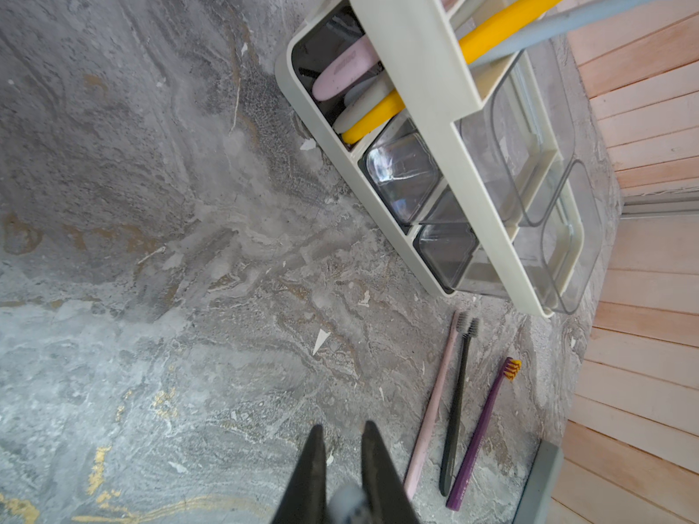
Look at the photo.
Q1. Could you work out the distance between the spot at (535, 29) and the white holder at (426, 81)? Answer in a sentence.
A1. It comes to 4.8 cm.

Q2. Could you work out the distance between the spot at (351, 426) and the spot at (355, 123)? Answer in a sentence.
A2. It comes to 21.5 cm.

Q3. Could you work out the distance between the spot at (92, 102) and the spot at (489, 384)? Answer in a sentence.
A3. It comes to 42.2 cm.

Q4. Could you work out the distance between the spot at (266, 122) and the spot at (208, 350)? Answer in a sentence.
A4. It comes to 13.6 cm.

